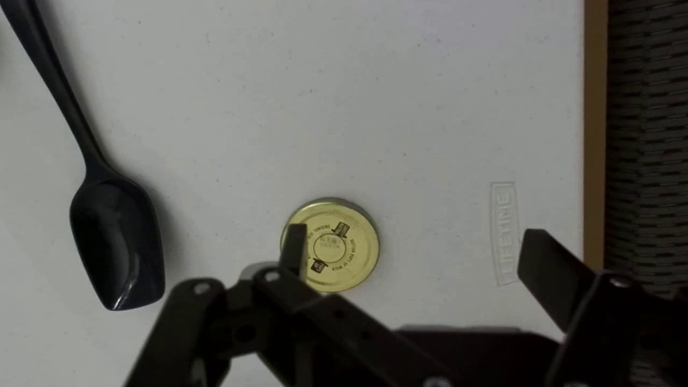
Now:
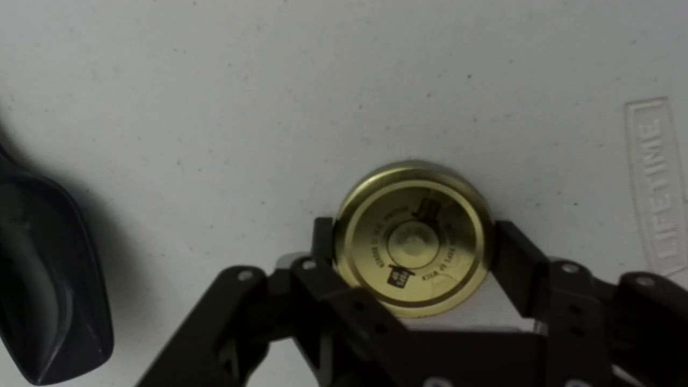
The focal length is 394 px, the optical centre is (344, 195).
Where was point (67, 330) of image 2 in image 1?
[135, 278]
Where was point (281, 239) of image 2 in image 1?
[277, 235]
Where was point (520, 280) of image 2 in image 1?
on the gripper
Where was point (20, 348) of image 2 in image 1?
[102, 286]
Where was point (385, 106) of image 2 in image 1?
[353, 164]
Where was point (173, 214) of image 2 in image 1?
[208, 212]
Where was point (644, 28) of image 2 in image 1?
[504, 143]
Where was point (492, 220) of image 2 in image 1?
moved
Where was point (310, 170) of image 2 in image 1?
[302, 196]
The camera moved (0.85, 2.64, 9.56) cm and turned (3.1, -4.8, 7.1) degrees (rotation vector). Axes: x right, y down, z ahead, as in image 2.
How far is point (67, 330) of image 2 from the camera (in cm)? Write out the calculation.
In image 1: (135, 278)
Lens distortion: small
With the camera's turn undone = (135, 278) rotated by (-3.1, 4.8, -7.1) degrees = (186, 320)
Parallax in x = 186 − 67 = 119 px
Pixels from centre = 186 − 344 = -158 px
Depth = (focal length × move right − pixels from centre × move ahead) ÷ parallax = (394 × 0.85 − (-158) × 9.56) ÷ 119 = (334.9 − (-1510.48)) ÷ 119 = 1845.38 ÷ 119 = 15.5 cm
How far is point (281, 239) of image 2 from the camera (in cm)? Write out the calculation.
In image 1: (277, 235)
Lens distortion: small
With the camera's turn undone = (277, 235) rotated by (-3.1, 4.8, -7.1) degrees = (317, 262)
Parallax in x = 317 − 281 = 36 px
Pixels from centre = 317 − 344 = -27 px
Depth = (focal length × move right − pixels from centre × move ahead) ÷ parallax = (394 × 0.85 − (-27) × 9.56) ÷ 36 = (334.9 − (-258.12)) ÷ 36 = 593.02 ÷ 36 = 16.5 cm
